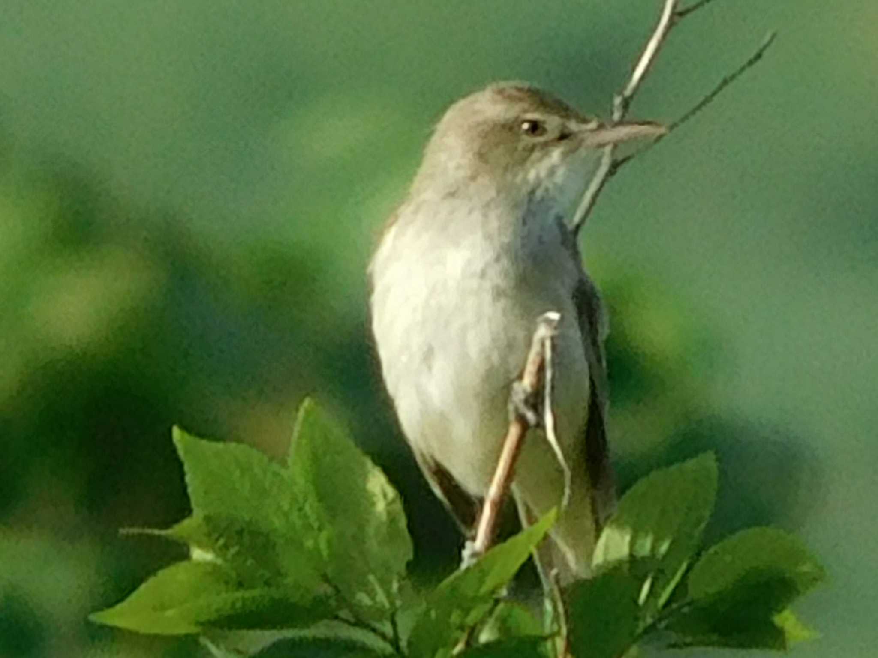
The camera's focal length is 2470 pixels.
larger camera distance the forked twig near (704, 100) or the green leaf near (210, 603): The forked twig
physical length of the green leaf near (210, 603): 5.6 cm
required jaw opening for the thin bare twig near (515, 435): 0.5 cm
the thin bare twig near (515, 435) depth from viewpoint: 64.9 cm
